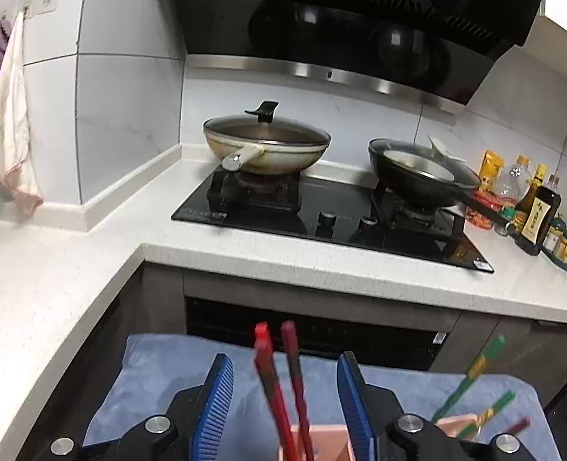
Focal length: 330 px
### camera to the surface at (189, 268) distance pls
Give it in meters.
around 0.629 m

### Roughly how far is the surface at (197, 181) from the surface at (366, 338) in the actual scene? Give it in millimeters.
around 618 mm

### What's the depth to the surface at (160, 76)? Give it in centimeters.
around 83.9 cm

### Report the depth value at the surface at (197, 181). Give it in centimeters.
around 92.7 cm

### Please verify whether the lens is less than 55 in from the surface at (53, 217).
yes

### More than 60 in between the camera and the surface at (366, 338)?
no

